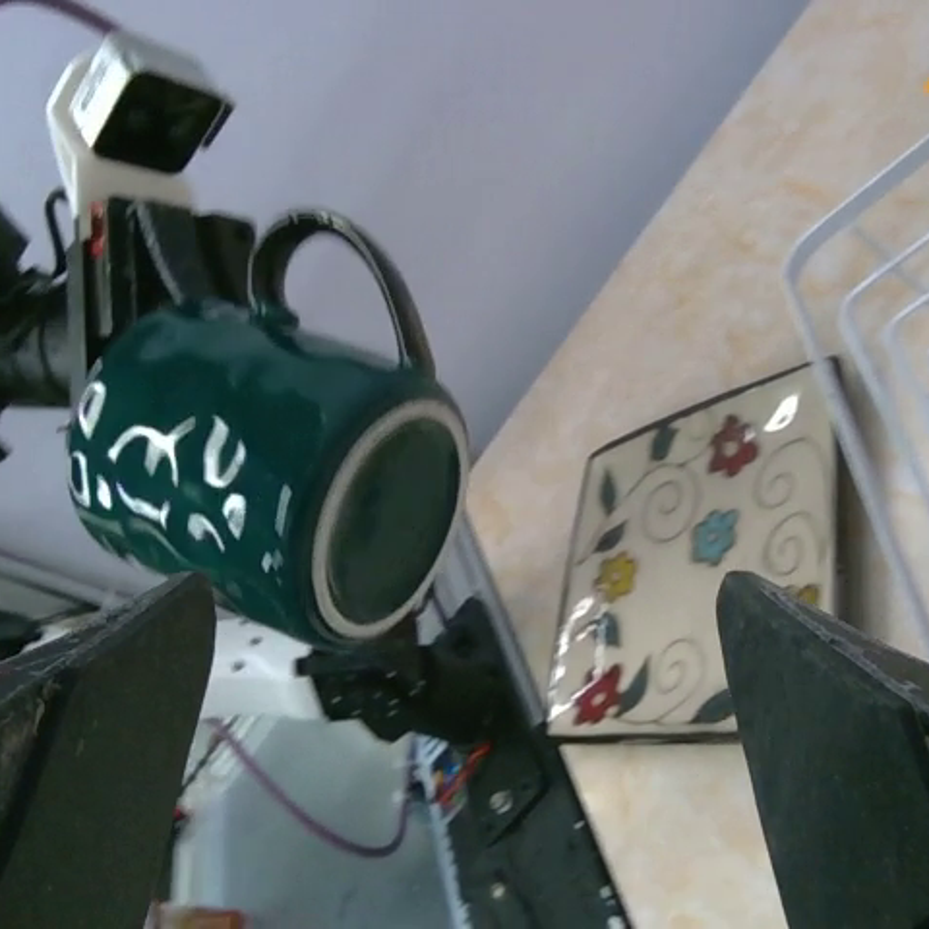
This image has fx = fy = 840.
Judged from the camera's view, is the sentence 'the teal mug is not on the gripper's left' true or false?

false

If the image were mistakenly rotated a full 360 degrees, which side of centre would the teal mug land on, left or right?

left

